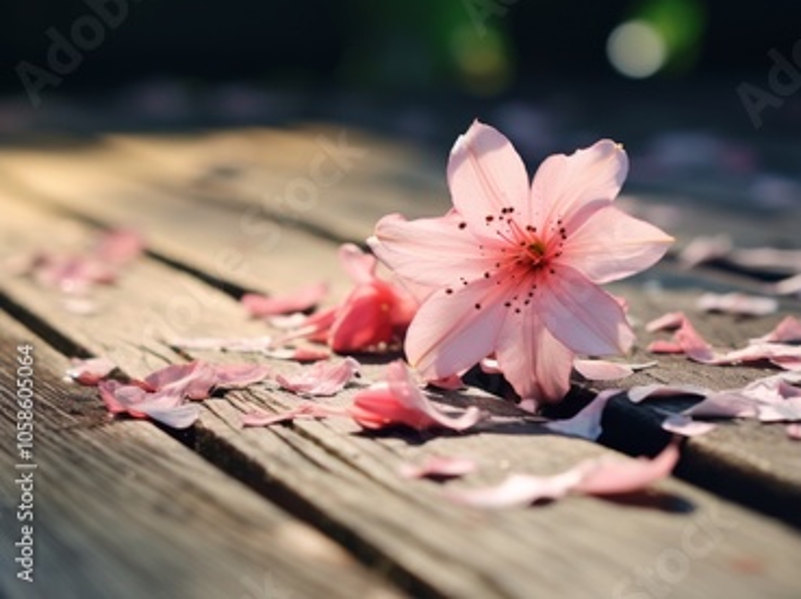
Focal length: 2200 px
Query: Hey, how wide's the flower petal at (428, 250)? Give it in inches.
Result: 0.6 inches
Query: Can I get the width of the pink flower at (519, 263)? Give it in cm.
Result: 7.0 centimeters
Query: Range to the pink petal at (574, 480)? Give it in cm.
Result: 46.0 centimeters
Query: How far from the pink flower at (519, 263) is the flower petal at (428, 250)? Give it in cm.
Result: 2.3 centimeters
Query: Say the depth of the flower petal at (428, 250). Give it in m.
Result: 0.543 meters
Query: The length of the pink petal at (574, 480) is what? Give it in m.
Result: 0.047 meters
